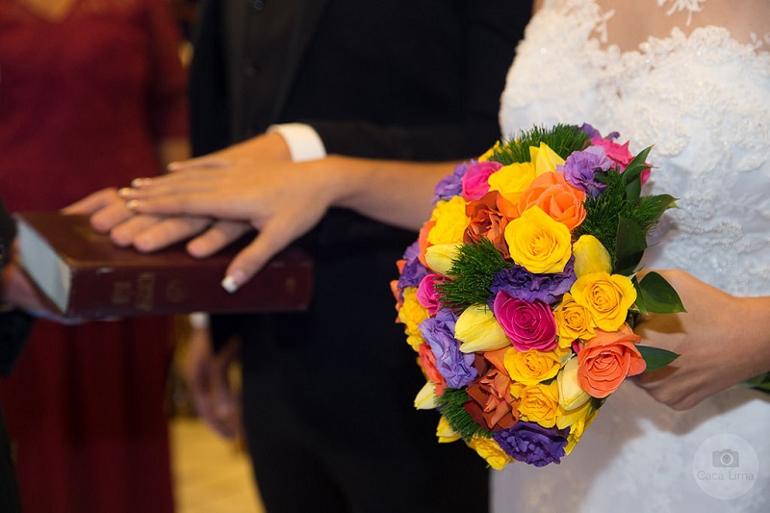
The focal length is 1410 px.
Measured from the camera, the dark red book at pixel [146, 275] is 1.138 meters away.
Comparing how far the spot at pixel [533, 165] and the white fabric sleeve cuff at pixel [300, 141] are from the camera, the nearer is the spot at pixel [533, 165].
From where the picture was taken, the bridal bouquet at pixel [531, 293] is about 0.922 meters away.
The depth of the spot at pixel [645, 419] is 1.088 meters.
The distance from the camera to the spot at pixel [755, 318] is 0.990 meters.
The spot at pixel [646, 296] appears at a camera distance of 0.936 meters.
